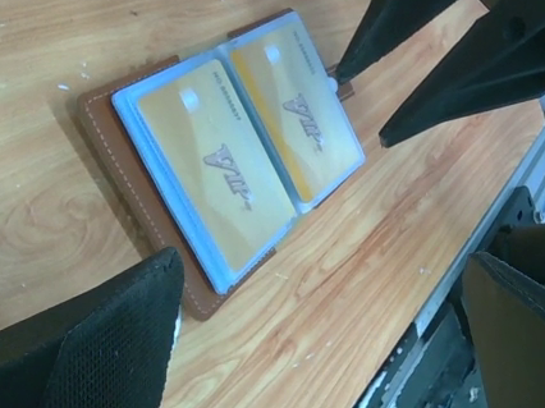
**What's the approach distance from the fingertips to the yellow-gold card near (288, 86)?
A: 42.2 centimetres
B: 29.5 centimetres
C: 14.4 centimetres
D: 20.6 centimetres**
C

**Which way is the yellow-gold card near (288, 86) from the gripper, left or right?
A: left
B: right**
A

